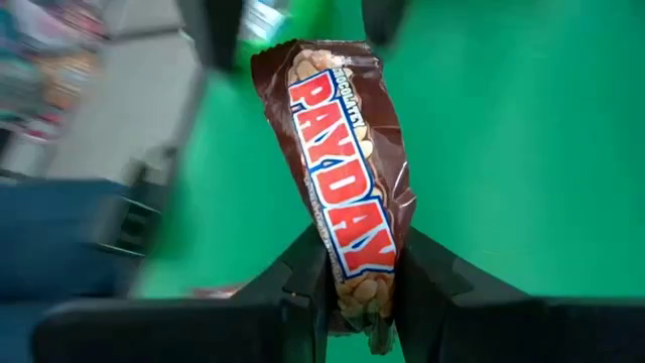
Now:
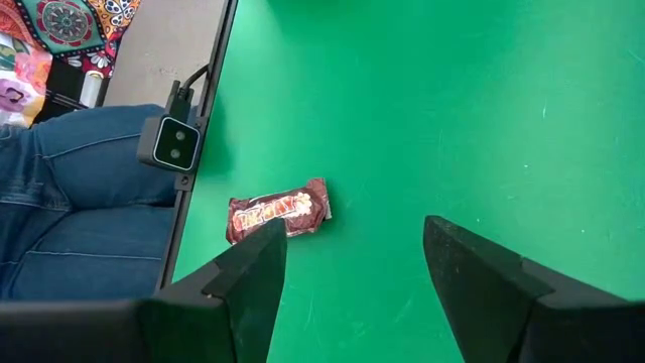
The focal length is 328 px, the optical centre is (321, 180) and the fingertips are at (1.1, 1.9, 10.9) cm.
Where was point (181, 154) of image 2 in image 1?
[133, 240]
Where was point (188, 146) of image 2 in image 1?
[144, 230]
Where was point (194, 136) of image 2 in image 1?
[151, 219]
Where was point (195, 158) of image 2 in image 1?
[148, 242]
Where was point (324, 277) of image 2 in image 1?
out of view
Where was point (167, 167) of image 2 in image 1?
[116, 252]
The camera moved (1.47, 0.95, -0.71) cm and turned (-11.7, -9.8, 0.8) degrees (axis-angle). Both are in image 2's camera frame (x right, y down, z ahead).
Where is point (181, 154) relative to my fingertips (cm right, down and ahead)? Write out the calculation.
Match in image 1: (133, 240)
Lens distortion: too large to triangulate
Depth by eye: about 31.3 cm
Right of the camera = (x - centre x) * depth / focal length = (181 - 321) * 31.3 / 328 = -13.4 cm
Down from the camera = (y - centre y) * depth / focal length = (154 - 180) * 31.3 / 328 = -2.5 cm
Offset = (right, down, depth) - fingertips = (-13.4, -2.5, 31.3) - (1.1, 1.9, 10.9) = (-14.5, -4.4, 20.4) cm
Between the fingers? no
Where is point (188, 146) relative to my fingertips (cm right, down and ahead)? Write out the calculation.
Match in image 1: (144, 230)
Lens distortion: too large to triangulate
Depth by eye: about 31.9 cm
Right of the camera = (x - centre x) * depth / focal length = (188 - 321) * 31.9 / 328 = -12.9 cm
Down from the camera = (y - centre y) * depth / focal length = (146 - 180) * 31.9 / 328 = -3.3 cm
Offset = (right, down, depth) - fingertips = (-12.9, -3.3, 31.9) - (1.1, 1.9, 10.9) = (-14.0, -5.2, 21.0) cm
Between the fingers? no
